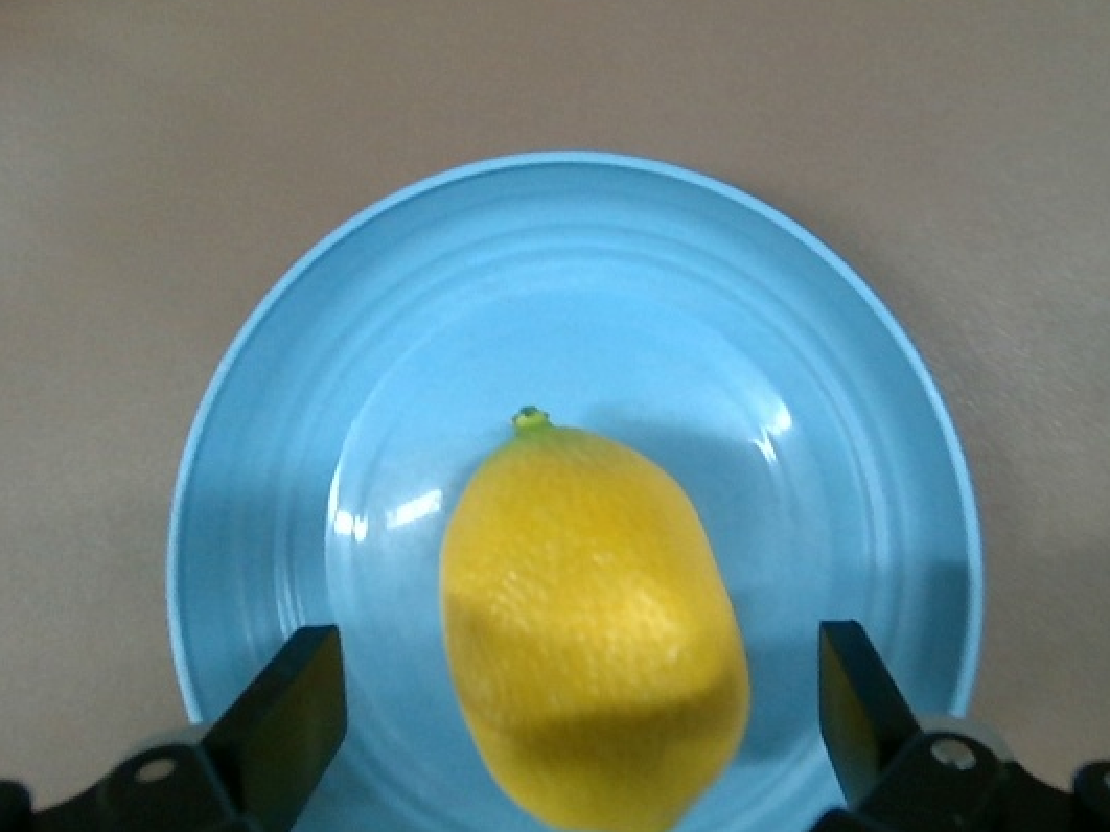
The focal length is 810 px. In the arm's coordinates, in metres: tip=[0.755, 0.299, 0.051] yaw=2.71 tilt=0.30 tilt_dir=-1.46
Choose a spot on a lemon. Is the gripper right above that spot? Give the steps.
Lemon: pixel (596, 659)
Where the gripper would land: (582, 634)
Offset right in the picture ≈ 0.005 m
Offset up in the picture ≈ -0.002 m
Picture right, in the arm's axes = (cos(yaw), sin(yaw)) = (cos(2.71), sin(2.71)) = (-0.908, 0.418)
Picture up, in the arm's axes = (-sin(yaw), cos(yaw)) = (-0.418, -0.908)
Move = offset right × picture right + offset up × picture up = 0.005 × (-0.908, 0.418) + (-0.002) × (-0.418, -0.908) = (-0.004, 0.004) m
Goal = tip + move = (0.755, 0.299) + (-0.004, 0.004) = (0.751, 0.303) m
Distance to move = √((-0.004)² + 0.004²) = 0.006 m
Lined up (within 0.02 m)? 0.006 < 0.02, so yes
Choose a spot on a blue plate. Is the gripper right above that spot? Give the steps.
Blue plate: pixel (619, 293)
Where the gripper would land: (582, 634)
Offset right in the picture ≈ 0.002 m
Offset up in the picture ≈ 0.078 m
Picture right, in the arm's axes = (cos(yaw), sin(yaw)) = (cos(2.71), sin(2.71)) = (-0.908, 0.418)
Picture up, in the arm's axes = (-sin(yaw), cos(yaw)) = (-0.418, -0.908)
Move = offset right × picture right + offset up × picture up = 0.002 × (-0.908, 0.418) + 0.078 × (-0.418, -0.908) = (-0.034, -0.070) m
Goal = tip + move = (0.755, 0.299) + (-0.034, -0.070) = (0.721, 0.229) m
Distance to move = √((-0.034)² + (-0.070)²) = 0.078 m
Lined up (within 0.02 m)? 0.078 ≥ 0.02, so no
